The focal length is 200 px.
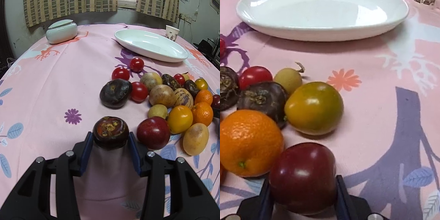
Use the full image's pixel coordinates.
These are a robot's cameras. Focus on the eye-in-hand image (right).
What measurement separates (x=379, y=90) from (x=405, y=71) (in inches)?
1.92

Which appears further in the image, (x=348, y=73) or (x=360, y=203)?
(x=348, y=73)

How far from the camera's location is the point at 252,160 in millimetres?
111

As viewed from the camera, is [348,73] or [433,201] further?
[348,73]

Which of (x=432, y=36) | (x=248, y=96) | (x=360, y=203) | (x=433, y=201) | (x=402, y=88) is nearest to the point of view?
(x=360, y=203)

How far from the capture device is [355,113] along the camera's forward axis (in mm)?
167

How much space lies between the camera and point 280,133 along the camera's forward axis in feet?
0.40

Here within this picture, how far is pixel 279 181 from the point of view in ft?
0.31

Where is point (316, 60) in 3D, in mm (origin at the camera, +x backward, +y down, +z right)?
(-211, -53, -14)

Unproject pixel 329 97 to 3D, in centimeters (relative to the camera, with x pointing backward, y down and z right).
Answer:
(-13.6, -0.9, 0.0)

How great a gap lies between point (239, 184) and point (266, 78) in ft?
0.30

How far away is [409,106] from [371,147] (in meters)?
0.06

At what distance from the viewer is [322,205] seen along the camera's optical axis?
0.308ft

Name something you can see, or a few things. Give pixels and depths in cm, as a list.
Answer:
- dark red plum [303,177]: 9.1 cm
- green-orange tomato [314,107]: 13.2 cm
- empty white oval plate [322,8]: 29.4 cm

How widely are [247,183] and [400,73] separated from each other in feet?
0.58

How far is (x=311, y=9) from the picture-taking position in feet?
0.96

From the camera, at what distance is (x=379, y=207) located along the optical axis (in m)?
0.12

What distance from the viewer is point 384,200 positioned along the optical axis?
0.400 feet
